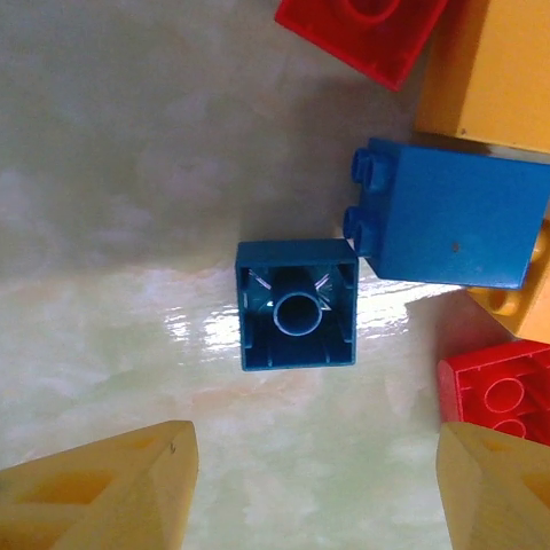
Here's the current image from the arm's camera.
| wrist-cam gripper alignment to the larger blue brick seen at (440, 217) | 0.029 m to the right, 0.033 m up. |
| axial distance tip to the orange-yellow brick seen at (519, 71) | 0.037 m. |
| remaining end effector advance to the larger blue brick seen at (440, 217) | 0.031 m. |
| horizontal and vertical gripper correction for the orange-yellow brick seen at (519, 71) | 0.043 m to the right, 0.064 m up. |
